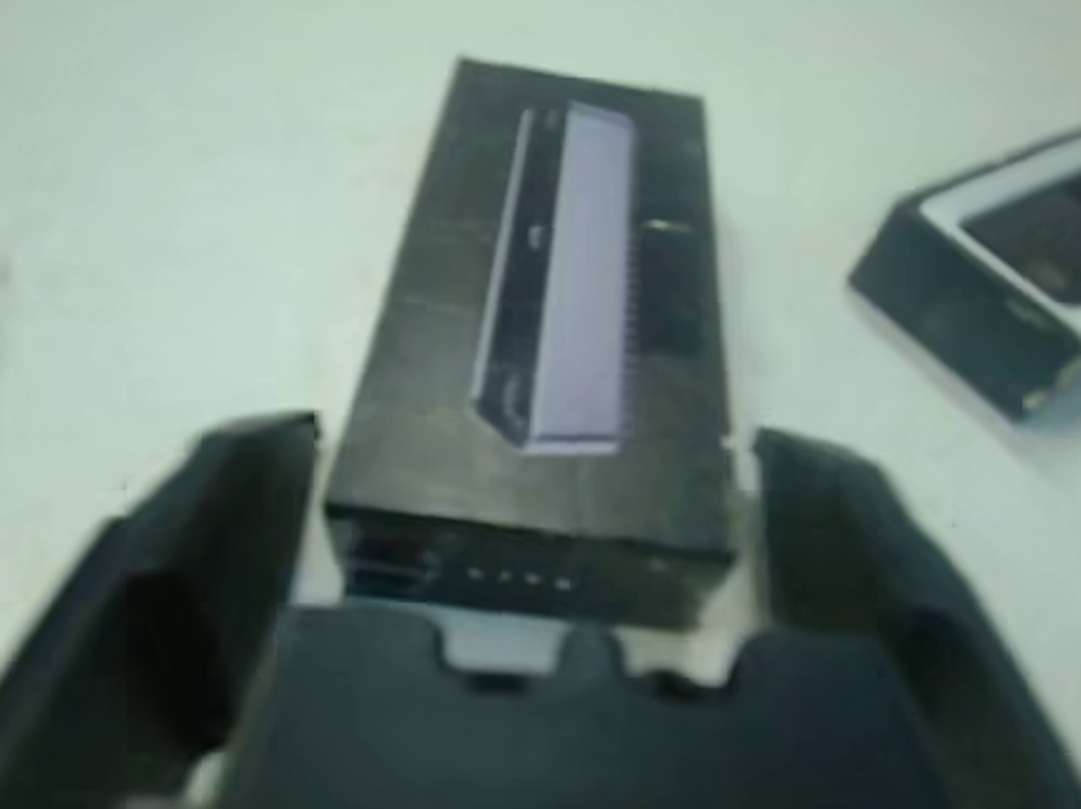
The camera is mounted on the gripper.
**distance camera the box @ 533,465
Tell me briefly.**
Along the camera's viewing axis, the box @ 533,465 is 3.5 in out.

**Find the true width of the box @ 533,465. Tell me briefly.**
The physical width of the box @ 533,465 comes out to 2.0 in.

